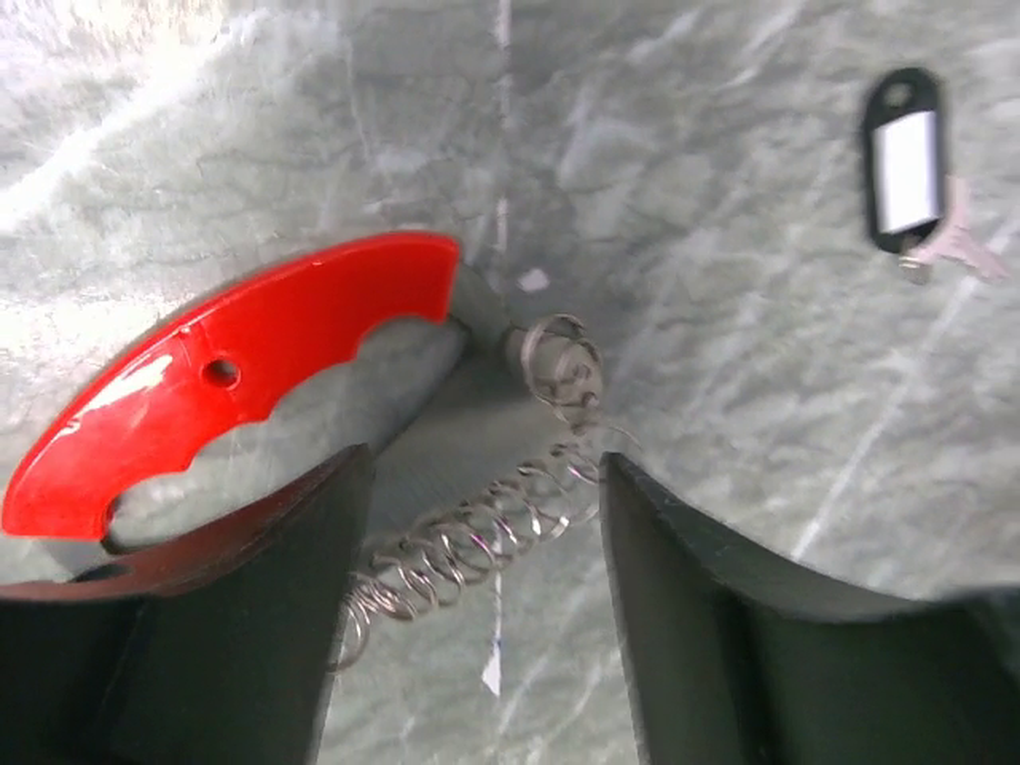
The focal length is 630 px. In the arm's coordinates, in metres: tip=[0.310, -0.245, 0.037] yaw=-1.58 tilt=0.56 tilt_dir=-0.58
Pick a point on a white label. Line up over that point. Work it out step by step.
White label: pixel (904, 161)
Spot straight below the gripper: (461, 422)
Gap right in the image ~ 0.120 m
Gap up in the image ~ 0.065 m
Image right, in the arm's axes = (cos(yaw), sin(yaw)) = (cos(-1.58), sin(-1.58)) = (-0.009, -1.000)
Image up, in the arm's axes = (-sin(yaw), cos(yaw)) = (1.000, -0.009)
Move = gap right * image right + gap up * image up = 0.120 * (-0.009, -1.000) + 0.065 * (1.000, -0.009) = (0.064, -0.121) m
Goal = tip + move = (0.310, -0.245) + (0.064, -0.121) = (0.374, -0.366) m
Length of the move = sqrt(0.064**2 + (-0.121)**2) = 0.137 m
Already lined up (within 0.02 m)? 0.137 >= 0.02, so no
